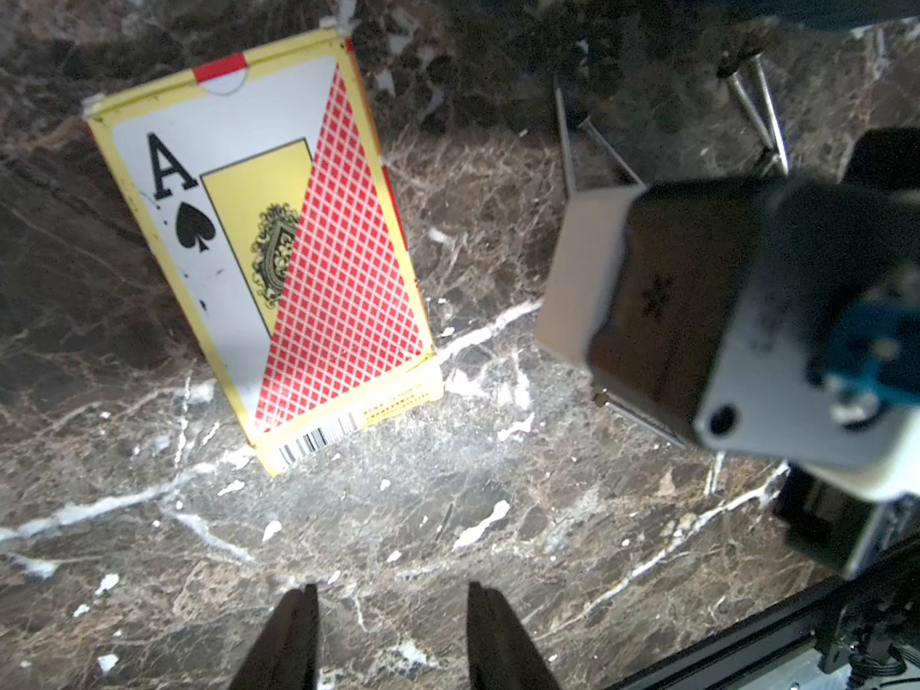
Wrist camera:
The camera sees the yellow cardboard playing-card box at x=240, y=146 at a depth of 4.5 in.
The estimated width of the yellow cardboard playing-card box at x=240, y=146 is 2.5 in.
